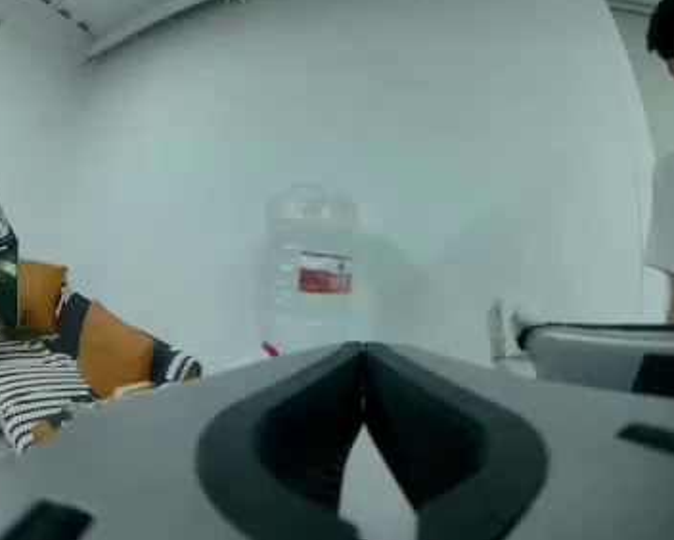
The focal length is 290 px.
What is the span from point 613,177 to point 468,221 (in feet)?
1.762

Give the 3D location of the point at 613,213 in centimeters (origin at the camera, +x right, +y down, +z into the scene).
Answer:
(88.0, -13.3, 67.7)

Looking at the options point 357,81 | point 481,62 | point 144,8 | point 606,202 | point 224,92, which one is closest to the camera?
point 606,202

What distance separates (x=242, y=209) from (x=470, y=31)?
121.2 cm

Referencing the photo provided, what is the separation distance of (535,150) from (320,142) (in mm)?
790

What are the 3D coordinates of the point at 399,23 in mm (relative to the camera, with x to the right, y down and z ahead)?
(254, -1052, 937)

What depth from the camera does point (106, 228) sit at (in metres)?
1.532

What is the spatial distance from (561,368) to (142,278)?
1666 millimetres

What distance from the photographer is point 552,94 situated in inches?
28.87

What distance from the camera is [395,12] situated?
3.090ft

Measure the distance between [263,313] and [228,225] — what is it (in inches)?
22.22

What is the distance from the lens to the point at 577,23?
66.1 centimetres

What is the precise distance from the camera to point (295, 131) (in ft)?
3.576

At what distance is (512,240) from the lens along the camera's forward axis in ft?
2.631

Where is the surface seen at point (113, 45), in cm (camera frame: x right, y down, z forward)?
(-216.2, -191.5, 181.7)

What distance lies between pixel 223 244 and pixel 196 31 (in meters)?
1.495

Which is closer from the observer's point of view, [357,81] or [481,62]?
[481,62]

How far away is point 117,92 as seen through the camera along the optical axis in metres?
1.655

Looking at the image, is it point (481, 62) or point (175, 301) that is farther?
point (175, 301)

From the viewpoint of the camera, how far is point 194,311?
1.232m

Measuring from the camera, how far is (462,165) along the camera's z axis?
858 millimetres

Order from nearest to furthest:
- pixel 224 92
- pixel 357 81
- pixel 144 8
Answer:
1. pixel 357 81
2. pixel 224 92
3. pixel 144 8

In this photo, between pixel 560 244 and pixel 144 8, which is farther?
pixel 144 8
